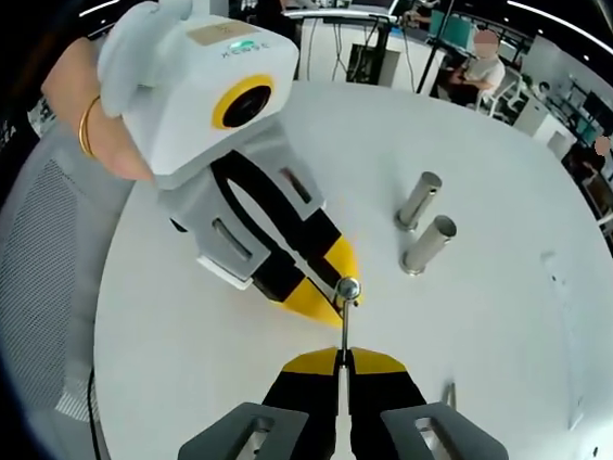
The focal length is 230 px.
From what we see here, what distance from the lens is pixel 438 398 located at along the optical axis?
0.409 feet

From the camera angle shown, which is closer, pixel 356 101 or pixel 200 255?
pixel 200 255

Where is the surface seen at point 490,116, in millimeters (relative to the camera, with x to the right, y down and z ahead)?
(1713, -1153, 1476)

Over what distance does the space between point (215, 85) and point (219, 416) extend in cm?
19.5

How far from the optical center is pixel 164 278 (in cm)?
18.1

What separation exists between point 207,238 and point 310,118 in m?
0.282

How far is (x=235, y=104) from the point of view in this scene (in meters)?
0.069

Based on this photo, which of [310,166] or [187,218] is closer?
[187,218]

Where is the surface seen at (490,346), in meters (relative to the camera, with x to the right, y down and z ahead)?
(0.173, 0.109, 0.144)

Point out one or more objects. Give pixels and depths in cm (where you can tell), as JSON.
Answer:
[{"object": "thin cotter pin", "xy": [343, 327]}, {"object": "held metal pin", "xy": [348, 289], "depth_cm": 11.6}]

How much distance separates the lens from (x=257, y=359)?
14.8 cm

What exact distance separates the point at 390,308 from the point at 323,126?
0.854 feet

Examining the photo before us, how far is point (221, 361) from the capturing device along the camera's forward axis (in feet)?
0.477

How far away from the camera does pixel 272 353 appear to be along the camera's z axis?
152 mm

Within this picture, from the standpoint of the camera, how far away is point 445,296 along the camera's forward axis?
175 millimetres

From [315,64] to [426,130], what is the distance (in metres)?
1.681

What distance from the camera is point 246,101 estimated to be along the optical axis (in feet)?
0.234
